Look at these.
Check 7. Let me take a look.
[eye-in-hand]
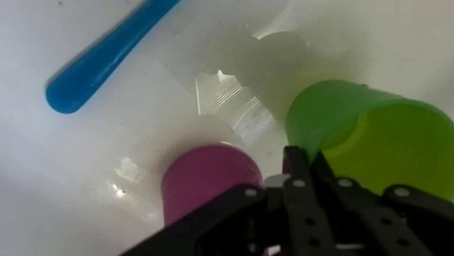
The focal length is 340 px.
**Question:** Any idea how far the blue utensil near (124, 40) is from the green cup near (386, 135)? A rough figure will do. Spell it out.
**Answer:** Seventeen centimetres.

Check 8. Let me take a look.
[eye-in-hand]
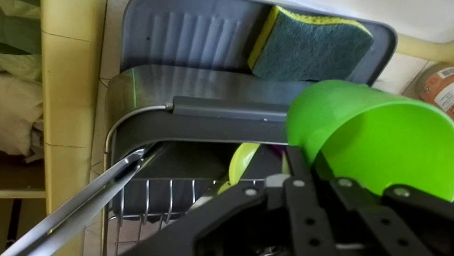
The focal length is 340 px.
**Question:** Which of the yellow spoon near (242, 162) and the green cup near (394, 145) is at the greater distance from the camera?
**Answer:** The yellow spoon.

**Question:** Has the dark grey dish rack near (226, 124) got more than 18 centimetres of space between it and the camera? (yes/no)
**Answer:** Yes.

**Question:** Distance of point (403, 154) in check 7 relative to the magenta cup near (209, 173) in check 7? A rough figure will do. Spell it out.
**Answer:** Eleven centimetres.

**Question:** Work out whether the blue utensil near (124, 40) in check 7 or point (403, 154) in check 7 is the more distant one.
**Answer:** The blue utensil near (124, 40) in check 7.

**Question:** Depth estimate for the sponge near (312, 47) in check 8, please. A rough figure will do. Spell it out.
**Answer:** Thirty-four centimetres.

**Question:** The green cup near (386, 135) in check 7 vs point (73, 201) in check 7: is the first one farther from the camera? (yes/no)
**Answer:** No.

